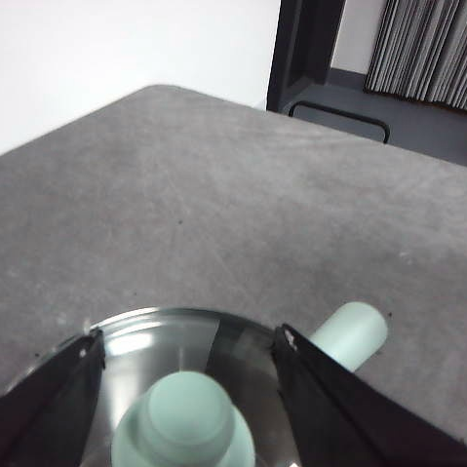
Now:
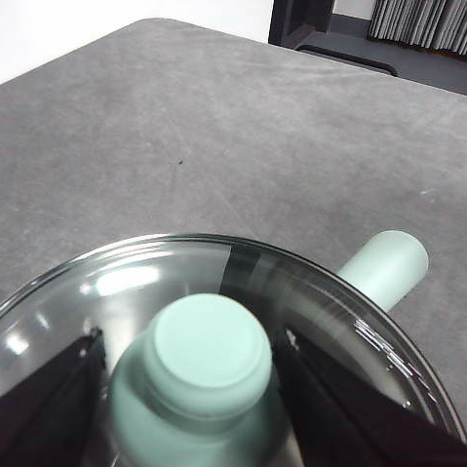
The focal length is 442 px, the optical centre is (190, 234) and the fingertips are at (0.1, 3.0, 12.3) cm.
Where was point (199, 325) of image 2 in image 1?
[183, 399]
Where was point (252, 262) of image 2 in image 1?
[237, 334]
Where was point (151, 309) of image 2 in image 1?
[149, 371]
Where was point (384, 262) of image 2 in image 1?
[349, 330]
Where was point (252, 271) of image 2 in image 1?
[237, 341]
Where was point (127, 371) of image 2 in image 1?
[126, 428]
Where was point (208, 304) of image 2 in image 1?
[191, 381]
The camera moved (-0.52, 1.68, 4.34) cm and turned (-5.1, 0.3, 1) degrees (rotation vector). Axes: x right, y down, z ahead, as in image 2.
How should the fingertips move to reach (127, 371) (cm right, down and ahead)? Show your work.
Same point in image 1: (126, 428)
Lens distortion: small, but the point shifts too little to triangulate reliably
Estimated depth ≈ 11.5 cm
Right of the camera = (x − centre x) × depth / focal length = (127 − 190) × 11.5 / 442 = -1.6 cm
Down from the camera = (y − centre y) × depth / focal length = (371 − 234) × 11.5 / 442 = 3.6 cm
Offset = (right, down, depth) − fingertips = (-1.6, 3.6, 11.5) − (0.1, 3.0, 12.3) = (-1.7, 0.6, -0.8) cm
Between the fingers? yes
